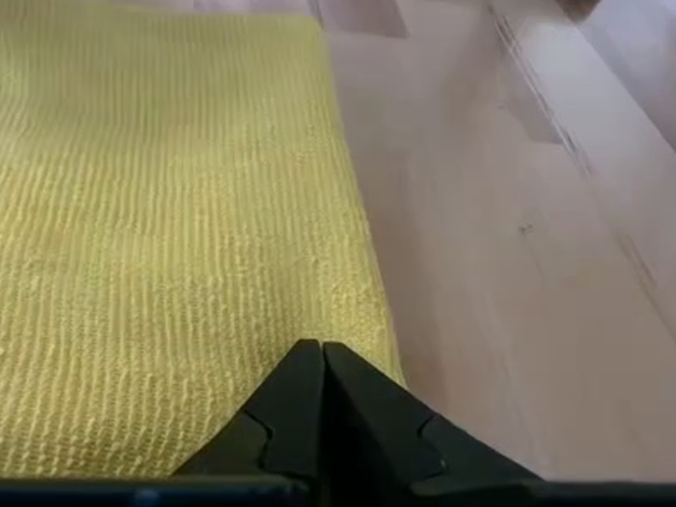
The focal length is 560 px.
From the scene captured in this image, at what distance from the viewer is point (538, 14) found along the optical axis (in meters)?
0.262

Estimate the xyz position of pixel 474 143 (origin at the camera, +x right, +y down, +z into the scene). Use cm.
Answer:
(4.2, -3.4, 18.0)

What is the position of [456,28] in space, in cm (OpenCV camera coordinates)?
(4.7, -9.2, 23.5)

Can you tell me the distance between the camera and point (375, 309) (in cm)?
12.0

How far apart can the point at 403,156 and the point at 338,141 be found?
2.1cm

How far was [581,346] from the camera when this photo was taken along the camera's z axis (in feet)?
0.430

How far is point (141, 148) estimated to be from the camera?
0.460 feet

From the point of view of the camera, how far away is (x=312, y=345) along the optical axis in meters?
0.101

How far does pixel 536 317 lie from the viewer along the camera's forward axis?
134mm

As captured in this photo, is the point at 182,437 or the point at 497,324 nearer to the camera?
the point at 182,437

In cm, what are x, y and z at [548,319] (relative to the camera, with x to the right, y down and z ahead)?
(4.9, 1.5, 13.4)

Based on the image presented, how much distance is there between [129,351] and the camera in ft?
0.332

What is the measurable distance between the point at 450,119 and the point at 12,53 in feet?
0.444

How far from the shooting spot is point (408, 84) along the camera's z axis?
197 millimetres

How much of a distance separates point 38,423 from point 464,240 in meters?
0.107

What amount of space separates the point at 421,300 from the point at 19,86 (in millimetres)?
121

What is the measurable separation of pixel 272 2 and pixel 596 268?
0.155m

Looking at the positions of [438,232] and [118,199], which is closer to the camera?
[118,199]

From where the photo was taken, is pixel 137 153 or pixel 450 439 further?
pixel 137 153

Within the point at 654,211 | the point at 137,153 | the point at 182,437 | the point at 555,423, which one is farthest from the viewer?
the point at 654,211

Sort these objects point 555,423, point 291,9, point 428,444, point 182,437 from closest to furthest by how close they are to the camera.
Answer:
point 428,444, point 182,437, point 555,423, point 291,9

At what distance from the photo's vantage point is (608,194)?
0.175 metres

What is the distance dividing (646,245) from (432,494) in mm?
134
